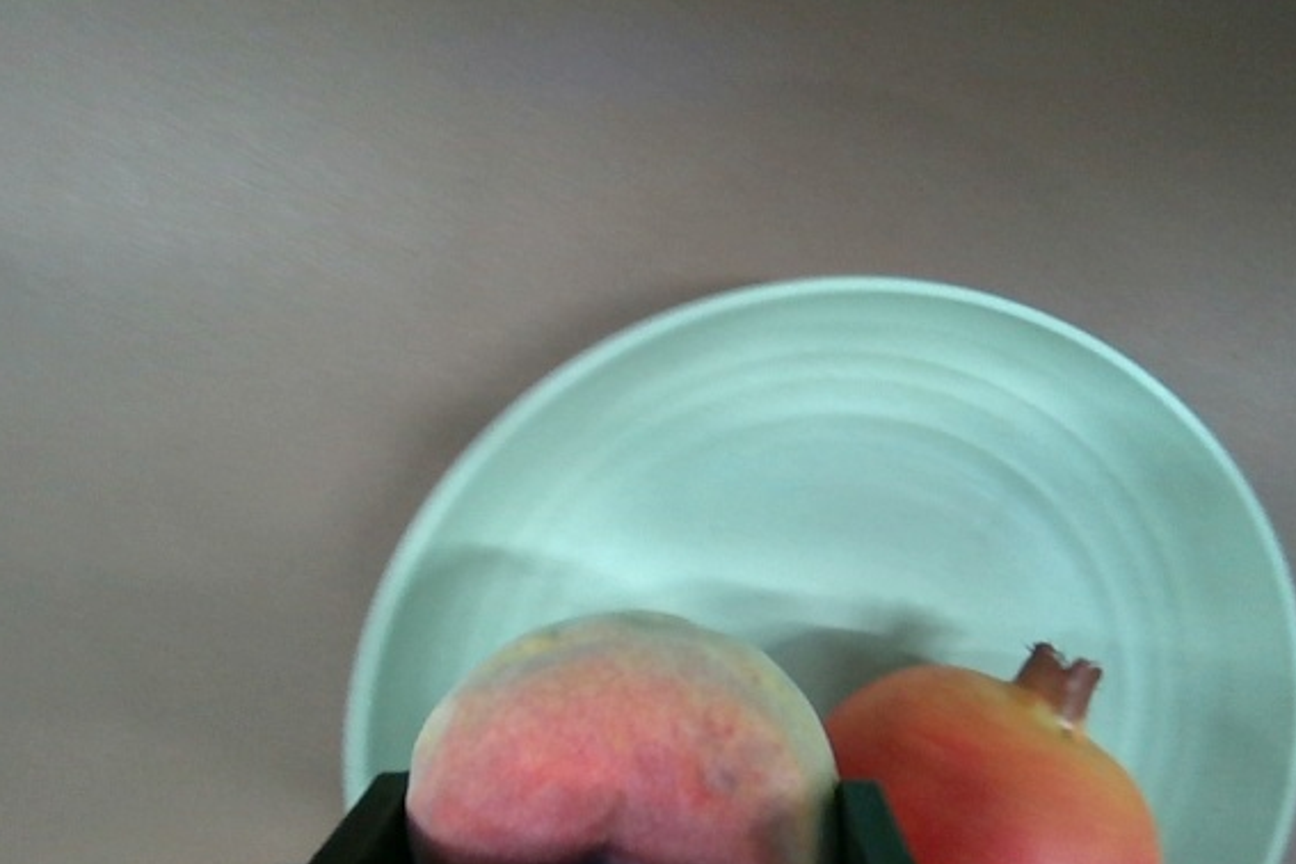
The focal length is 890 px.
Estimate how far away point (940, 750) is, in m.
0.187
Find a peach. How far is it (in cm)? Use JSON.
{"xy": [629, 748], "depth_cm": 13.1}
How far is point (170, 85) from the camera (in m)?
0.199
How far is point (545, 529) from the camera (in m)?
0.210
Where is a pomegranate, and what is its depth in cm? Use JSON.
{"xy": [1004, 796], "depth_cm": 18.0}
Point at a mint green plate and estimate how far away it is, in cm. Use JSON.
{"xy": [858, 474], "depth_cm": 22.2}
